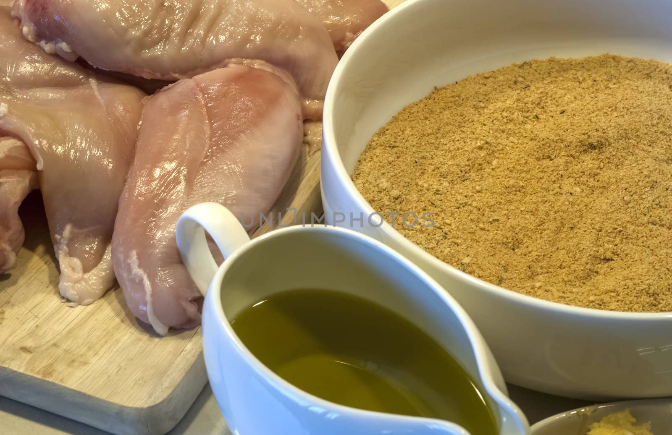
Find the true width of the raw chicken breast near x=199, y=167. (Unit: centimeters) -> roughly 8.0 centimeters
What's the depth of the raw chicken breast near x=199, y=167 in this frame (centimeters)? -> roughly 47.9 centimeters
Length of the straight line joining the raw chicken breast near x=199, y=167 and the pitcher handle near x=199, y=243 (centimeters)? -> roughly 6.8 centimeters
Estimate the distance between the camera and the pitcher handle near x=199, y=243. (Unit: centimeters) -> roughly 42.5 centimeters
